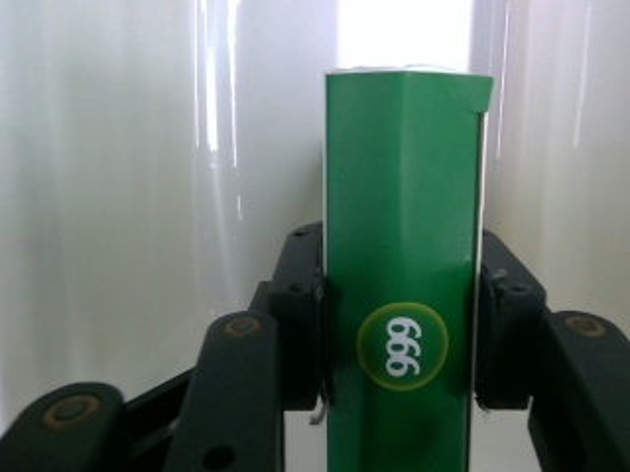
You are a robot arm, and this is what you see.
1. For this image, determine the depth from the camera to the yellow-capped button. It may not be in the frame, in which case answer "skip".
skip
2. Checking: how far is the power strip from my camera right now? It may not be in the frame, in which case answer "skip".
skip
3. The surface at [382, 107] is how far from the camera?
about 74 mm
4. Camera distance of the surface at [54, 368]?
about 229 mm
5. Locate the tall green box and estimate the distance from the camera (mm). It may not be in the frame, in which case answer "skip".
[400, 197], 76 mm
